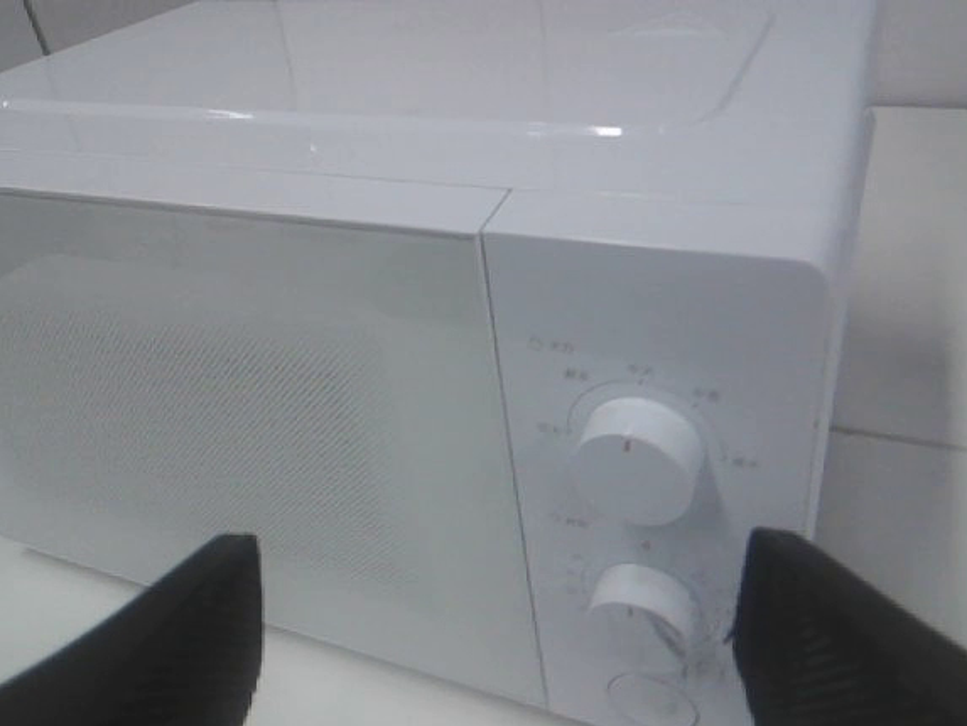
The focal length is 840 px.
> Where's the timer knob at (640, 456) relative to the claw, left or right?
Right.
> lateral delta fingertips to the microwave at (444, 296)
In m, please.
0.014 meters to the left.
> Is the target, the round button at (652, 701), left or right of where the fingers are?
Right.
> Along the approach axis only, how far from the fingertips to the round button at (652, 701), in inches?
6.5 inches.
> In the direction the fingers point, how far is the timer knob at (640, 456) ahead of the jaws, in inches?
4.5 inches.
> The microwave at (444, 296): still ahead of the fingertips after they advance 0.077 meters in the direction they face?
Yep.
